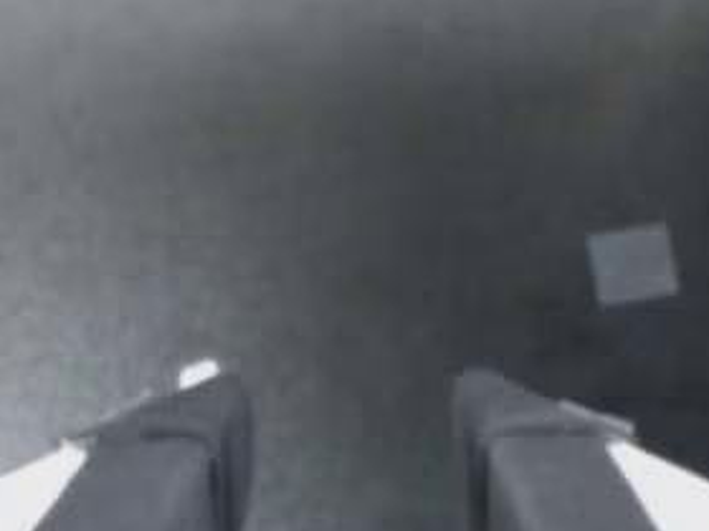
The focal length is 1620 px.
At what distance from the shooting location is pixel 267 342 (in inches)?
15.57

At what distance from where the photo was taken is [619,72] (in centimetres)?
41.3

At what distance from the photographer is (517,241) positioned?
0.40m

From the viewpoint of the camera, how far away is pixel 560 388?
1.237 ft

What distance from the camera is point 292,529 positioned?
0.37 metres

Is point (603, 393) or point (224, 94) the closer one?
point (603, 393)

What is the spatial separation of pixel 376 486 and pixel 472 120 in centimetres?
10.0

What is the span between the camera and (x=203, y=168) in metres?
0.42

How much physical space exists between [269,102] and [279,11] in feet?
0.09

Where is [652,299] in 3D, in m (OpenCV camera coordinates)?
(0.070, 0.008, 0.384)

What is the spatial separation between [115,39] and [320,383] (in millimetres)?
121

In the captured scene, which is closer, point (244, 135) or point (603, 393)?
point (603, 393)

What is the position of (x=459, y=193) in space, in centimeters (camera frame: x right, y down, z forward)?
(2.6, -1.8, 40.6)

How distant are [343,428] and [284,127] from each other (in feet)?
0.28

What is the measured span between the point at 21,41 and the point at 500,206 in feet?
0.47

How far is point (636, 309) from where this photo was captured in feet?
1.26

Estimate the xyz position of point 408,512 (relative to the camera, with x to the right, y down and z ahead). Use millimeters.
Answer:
(13, 57, 370)

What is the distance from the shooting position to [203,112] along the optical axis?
1.410 ft

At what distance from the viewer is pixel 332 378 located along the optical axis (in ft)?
1.27

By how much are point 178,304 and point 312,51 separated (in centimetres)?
7.9
